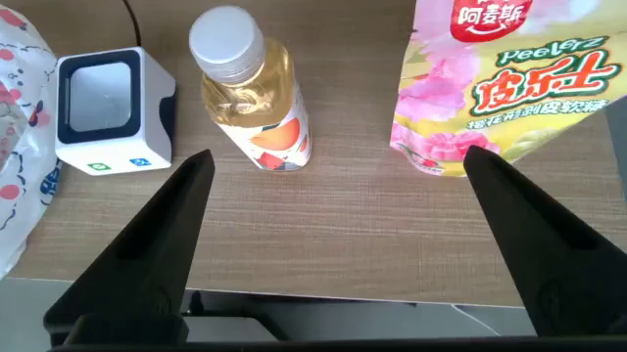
Input: What's the range from the camera to pixel [351, 42]? Tell me briefly.
Output: Depth: 41 cm.
Input: Depth reading at pixel [95, 217]? Tell me briefly.
Output: The camera is 36 cm from pixel [95, 217].
Input: Say the depth of pixel [463, 282]. Tell me briefly.
Output: It's 31 cm away.
